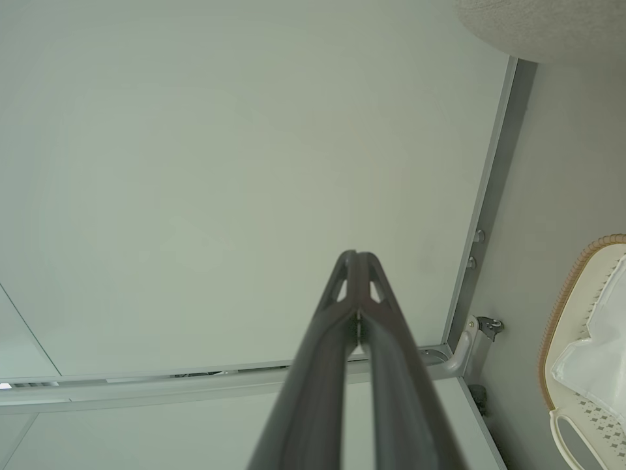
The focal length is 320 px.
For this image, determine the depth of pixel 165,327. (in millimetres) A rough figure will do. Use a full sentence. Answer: Relative to the camera, pixel 165,327 sits at a depth of 904mm.
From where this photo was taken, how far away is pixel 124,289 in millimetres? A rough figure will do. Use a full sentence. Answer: The camera is separated from pixel 124,289 by 838mm.
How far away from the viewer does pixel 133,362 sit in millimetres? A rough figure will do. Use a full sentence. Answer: The camera is separated from pixel 133,362 by 962mm.
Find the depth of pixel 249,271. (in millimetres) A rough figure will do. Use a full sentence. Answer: Measured from the camera, pixel 249,271 is 841mm away.
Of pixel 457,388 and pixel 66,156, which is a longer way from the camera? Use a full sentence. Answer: In terms of distance to the camera, between pixel 457,388 and pixel 66,156 the larger belongs to pixel 457,388.
